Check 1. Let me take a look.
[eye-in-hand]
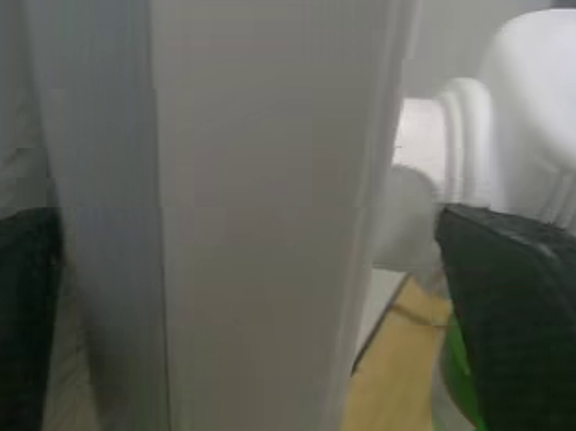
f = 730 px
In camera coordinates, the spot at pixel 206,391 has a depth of nine centimetres.
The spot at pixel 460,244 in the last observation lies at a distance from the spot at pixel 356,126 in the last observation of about three centimetres.
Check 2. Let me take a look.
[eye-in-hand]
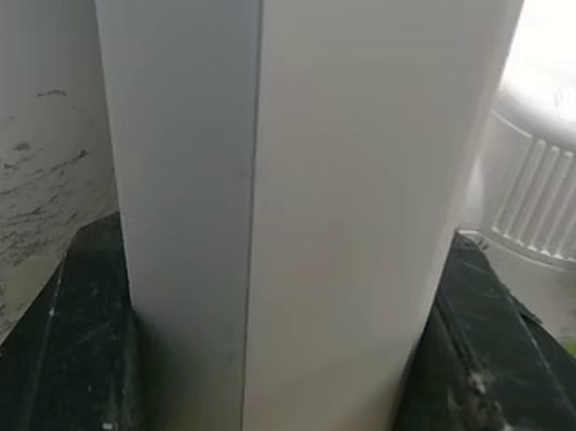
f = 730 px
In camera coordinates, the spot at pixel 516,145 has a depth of ten centimetres.
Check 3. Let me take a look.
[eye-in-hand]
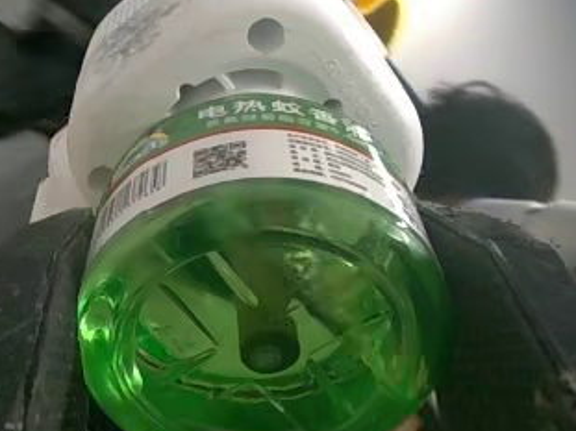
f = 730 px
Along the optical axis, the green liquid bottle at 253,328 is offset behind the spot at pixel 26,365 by two centimetres.
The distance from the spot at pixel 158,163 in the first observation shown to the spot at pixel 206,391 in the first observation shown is three centimetres.
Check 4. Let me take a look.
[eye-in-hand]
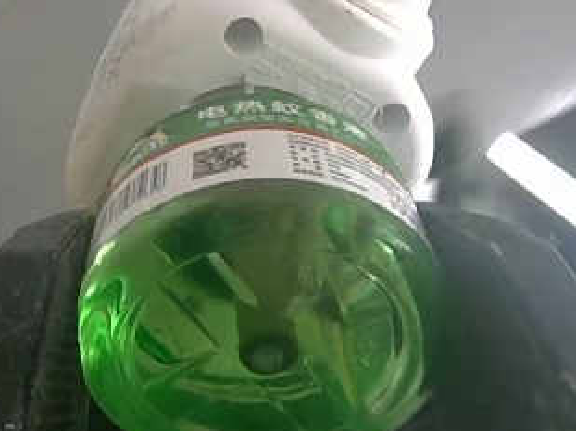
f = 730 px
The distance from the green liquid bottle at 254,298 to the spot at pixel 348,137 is two centimetres.
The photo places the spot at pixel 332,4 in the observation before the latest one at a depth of twelve centimetres.
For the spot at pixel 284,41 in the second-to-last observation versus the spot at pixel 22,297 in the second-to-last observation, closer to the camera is the spot at pixel 22,297 in the second-to-last observation.
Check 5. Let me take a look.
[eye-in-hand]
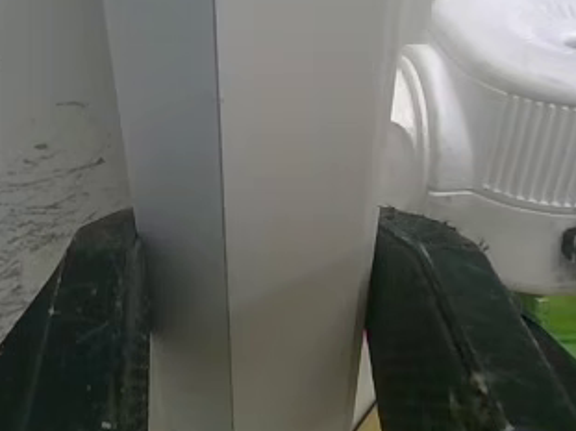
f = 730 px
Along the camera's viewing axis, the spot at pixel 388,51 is seven centimetres out.
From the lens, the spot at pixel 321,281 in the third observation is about eight centimetres away.
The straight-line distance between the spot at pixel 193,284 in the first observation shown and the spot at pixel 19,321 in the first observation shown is two centimetres.
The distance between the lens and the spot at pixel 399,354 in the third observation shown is nine centimetres.
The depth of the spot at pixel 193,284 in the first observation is eight centimetres.
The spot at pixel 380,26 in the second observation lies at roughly five centimetres from the camera.
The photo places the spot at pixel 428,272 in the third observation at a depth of eight centimetres.
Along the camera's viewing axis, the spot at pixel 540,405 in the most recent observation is six centimetres out.
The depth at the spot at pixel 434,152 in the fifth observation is thirteen centimetres.
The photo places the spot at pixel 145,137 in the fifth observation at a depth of eight centimetres.
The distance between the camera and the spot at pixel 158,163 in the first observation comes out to seven centimetres.
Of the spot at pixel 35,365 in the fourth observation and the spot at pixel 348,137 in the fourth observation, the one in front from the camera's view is the spot at pixel 35,365 in the fourth observation.
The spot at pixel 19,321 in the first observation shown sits seven centimetres from the camera.
